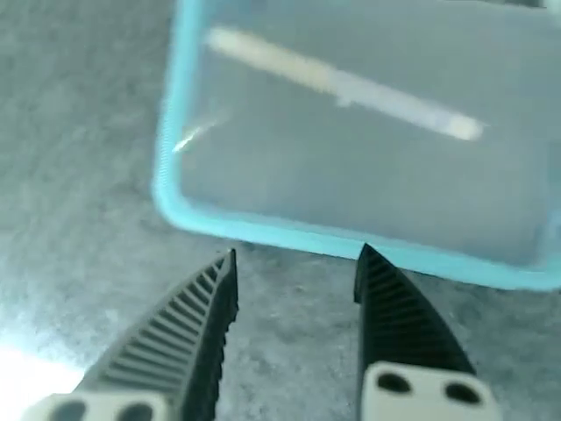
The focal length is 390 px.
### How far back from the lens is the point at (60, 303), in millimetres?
232mm

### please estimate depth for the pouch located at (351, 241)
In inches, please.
8.0in

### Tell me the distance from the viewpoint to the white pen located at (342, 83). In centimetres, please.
19.9cm

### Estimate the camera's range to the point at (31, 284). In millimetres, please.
233mm

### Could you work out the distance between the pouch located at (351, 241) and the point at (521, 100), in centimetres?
10.6cm

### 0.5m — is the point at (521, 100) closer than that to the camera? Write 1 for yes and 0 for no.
1

